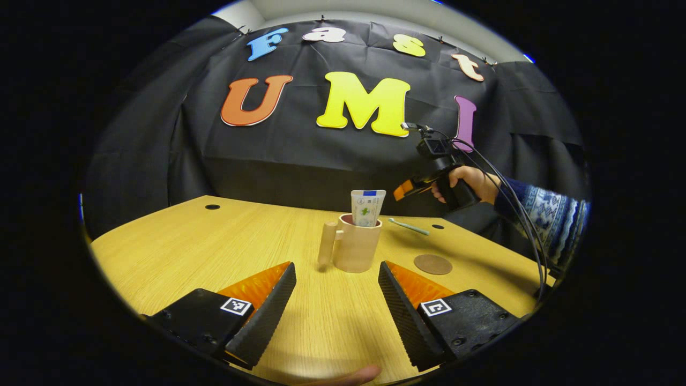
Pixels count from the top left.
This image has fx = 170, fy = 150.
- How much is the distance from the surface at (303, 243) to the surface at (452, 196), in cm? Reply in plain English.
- Straight-line distance, the surface at (303, 243) to the surface at (452, 196): 32 cm.
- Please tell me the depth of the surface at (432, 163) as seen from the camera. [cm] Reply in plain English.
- Seen from the camera, the surface at (432, 163) lies at a depth of 28 cm.
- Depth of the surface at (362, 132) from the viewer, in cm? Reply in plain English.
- Measured from the camera, the surface at (362, 132) is 53 cm away.
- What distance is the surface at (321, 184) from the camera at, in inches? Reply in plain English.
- The depth of the surface at (321, 184) is 22 in.
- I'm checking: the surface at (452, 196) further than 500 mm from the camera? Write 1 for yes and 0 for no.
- 0
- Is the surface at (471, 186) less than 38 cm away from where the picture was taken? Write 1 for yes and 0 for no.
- 1
